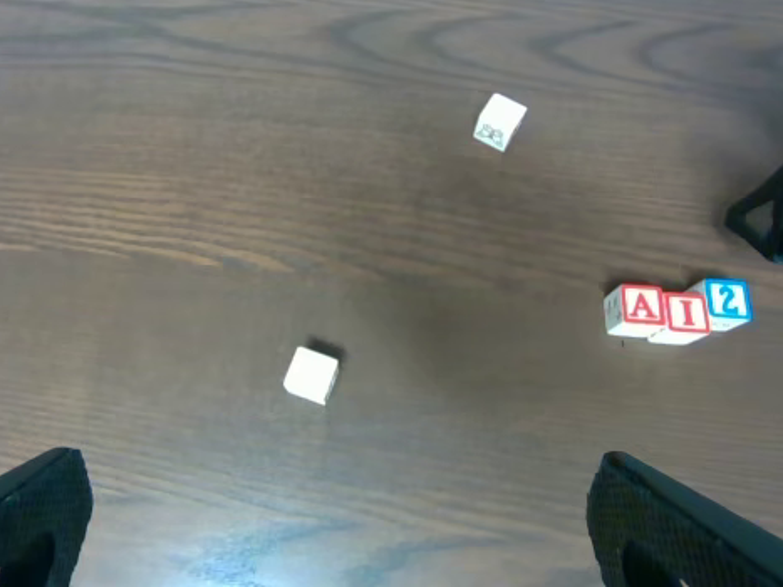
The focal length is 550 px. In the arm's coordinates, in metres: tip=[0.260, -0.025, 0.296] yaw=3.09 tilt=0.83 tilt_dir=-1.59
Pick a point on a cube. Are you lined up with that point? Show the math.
Cube: at (634, 309)
Spot straight below the gripper: (342, 495)
Offset right in the image ≈ 0.209 m
Offset up in the image ≈ 0.126 m
Image right, in the arm's axes = (cos(yaw), sin(yaw)) = (cos(3.09), sin(3.09)) = (-0.999, 0.052)
Image up, in the arm's axes = (-sin(yaw), cos(yaw)) = (-0.052, -0.999)
Move = offset right * image right + offset up * image up = 0.209 * (-0.999, 0.052) + 0.126 * (-0.052, -0.999) = (-0.215, -0.115) m
Goal = tip + move = (0.260, -0.025) + (-0.215, -0.115) = (0.045, -0.140) m
Length of the move = sqrt((-0.215)^2 + (-0.115)^2) = 0.244 m
Lined up (within 0.02 m)? 0.244 >= 0.02, so no
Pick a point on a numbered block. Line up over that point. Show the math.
Numbered block: at (686, 329)
Spot straight below the gripper: (342, 495)
Offset right in the image ≈ 0.242 m
Offset up in the image ≈ 0.111 m
Image right, in the arm's axes = (cos(yaw), sin(yaw)) = (cos(3.09), sin(3.09)) = (-0.999, 0.052)
Image up, in the arm's axes = (-sin(yaw), cos(yaw)) = (-0.052, -0.999)
Move = offset right * image right + offset up * image up = 0.242 * (-0.999, 0.052) + 0.111 * (-0.052, -0.999) = (-0.248, -0.098) m
Goal = tip + move = (0.260, -0.025) + (-0.248, -0.098) = (0.012, -0.123) m
Length of the move = sqrt((-0.248)^2 + (-0.098)^2) = 0.267 m
Lined up before the move (within 0.02 m)? 0.267 >= 0.02, so no
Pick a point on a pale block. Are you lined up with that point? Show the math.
Pale block: at (314, 368)
Spot straight below the gripper: (342, 495)
Offset right in the image ≈ -0.020 m
Offset up in the image ≈ 0.083 m
Image right, in the arm's axes = (cos(yaw), sin(yaw)) = (cos(3.09), sin(3.09)) = (-0.999, 0.052)
Image up, in the arm's axes = (-sin(yaw), cos(yaw)) = (-0.052, -0.999)
Move = offset right * image right + offset up * image up = -0.020 * (-0.999, 0.052) + 0.083 * (-0.052, -0.999) = (0.016, -0.084) m
Goal = tip + move = (0.260, -0.025) + (0.016, -0.084) = (0.276, -0.109) m
Length of the move = sqrt(0.016^2 + (-0.084)^2) = 0.086 m
Lined up (within 0.02 m)? 0.086 >= 0.02, so no
